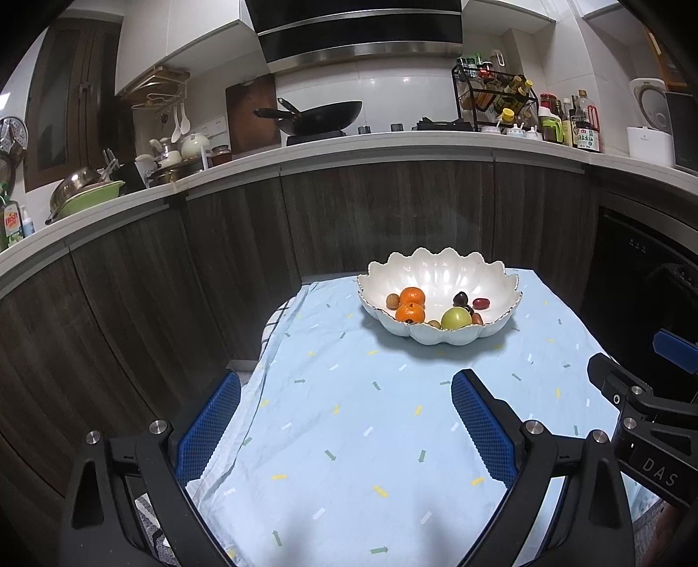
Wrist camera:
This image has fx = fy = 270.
Prompt: Which of these two is further from the camera: the spot at pixel [346, 112], the spot at pixel [395, 323]?
Response: spot at pixel [346, 112]

Prompt: Quick one: depth of the spot at pixel [334, 248] in cm?
Response: 75.9

Prompt: How far away does the spot at pixel [524, 184] sit from the point where this was shot in cm?
Response: 59.2

